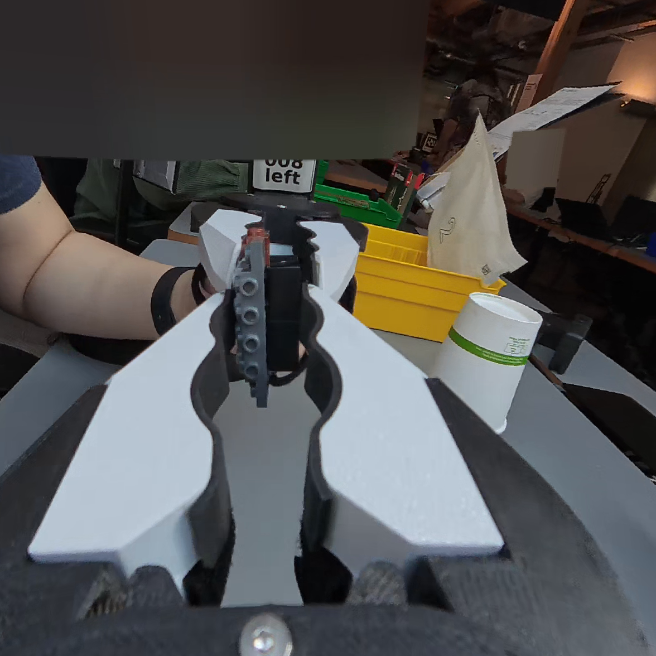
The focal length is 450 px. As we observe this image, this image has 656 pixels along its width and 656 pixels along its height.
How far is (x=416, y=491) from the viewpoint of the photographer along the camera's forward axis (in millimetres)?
74

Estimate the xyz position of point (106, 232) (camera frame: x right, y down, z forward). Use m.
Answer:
(-0.580, -0.250, 1.102)

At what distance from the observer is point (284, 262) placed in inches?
5.37

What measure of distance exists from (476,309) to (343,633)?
0.38m

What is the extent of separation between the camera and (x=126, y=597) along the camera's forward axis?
0.195 feet

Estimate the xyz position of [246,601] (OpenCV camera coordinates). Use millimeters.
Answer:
(-46, 147, 238)

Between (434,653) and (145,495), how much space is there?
0.146 feet

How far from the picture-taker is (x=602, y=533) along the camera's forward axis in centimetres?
37.8

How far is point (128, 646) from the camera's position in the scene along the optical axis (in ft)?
0.15

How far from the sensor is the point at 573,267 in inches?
106.53

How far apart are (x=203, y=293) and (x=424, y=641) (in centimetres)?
27.0

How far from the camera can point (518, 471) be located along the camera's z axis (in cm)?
7.9

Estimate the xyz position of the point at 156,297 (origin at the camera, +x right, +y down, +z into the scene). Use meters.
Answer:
(-0.143, -0.026, 0.355)

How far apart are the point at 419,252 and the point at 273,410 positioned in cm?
48.1

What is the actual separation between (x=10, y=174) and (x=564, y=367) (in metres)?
0.68

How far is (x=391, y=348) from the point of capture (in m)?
0.11

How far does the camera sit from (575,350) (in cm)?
63.7
